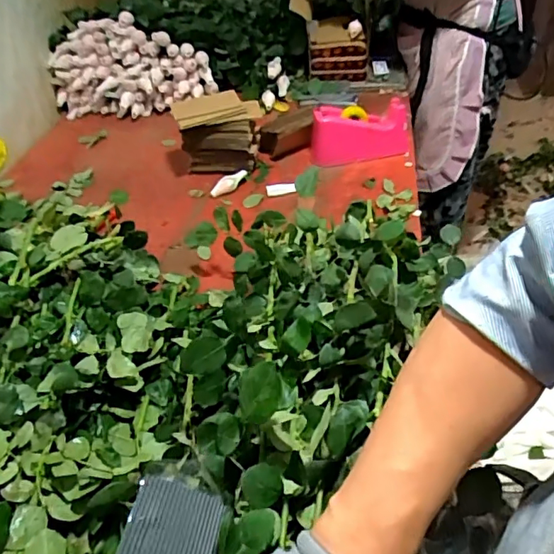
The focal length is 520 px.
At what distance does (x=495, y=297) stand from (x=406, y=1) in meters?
1.335

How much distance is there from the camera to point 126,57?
52.53 inches

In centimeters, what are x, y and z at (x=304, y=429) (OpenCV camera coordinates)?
(2.6, 14.3, 48.8)

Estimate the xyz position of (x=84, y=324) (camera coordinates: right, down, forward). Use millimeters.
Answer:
(-249, 62, 675)

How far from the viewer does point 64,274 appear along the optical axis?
2.352 ft

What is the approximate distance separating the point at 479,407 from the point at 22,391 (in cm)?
48.1

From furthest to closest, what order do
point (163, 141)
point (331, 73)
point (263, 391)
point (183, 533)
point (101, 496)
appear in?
point (331, 73) > point (163, 141) > point (101, 496) > point (263, 391) > point (183, 533)

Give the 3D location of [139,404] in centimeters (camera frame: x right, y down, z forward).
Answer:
(-17.3, 16.1, 66.0)

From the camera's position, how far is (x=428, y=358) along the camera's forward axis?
358mm

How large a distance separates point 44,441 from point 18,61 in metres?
1.096

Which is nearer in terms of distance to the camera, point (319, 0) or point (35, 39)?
point (35, 39)

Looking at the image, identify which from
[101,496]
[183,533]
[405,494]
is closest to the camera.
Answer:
[405,494]

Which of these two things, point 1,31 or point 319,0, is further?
point 319,0

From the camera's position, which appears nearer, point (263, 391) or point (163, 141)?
point (263, 391)

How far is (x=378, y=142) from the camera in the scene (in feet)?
3.851

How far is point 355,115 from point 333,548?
0.954m

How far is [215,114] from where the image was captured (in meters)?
1.064

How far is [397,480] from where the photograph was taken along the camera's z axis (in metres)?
0.328

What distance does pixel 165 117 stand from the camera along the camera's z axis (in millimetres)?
1326

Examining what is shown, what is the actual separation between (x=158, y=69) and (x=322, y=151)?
0.510 m

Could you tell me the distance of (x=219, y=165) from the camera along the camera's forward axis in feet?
3.713

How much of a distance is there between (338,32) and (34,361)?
1207 millimetres

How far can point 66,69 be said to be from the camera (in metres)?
1.343
